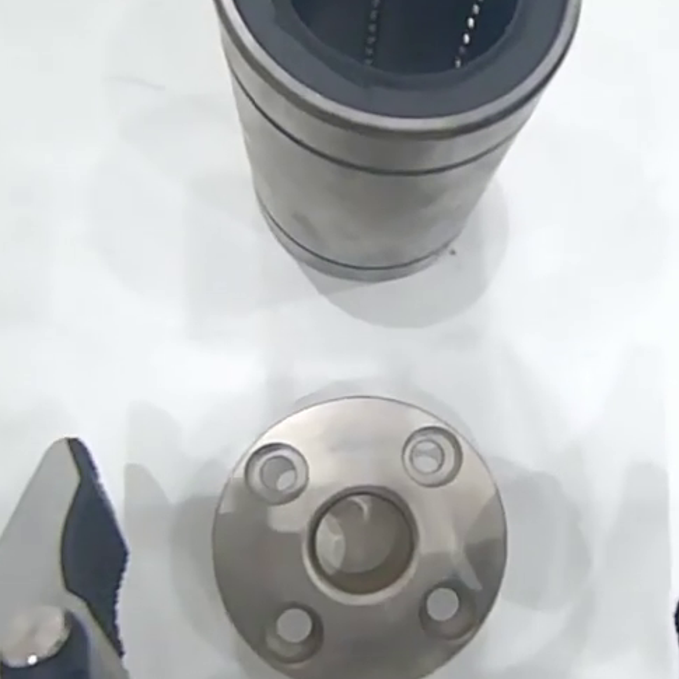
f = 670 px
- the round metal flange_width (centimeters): 5
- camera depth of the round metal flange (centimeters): 12
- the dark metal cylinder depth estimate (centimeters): 13
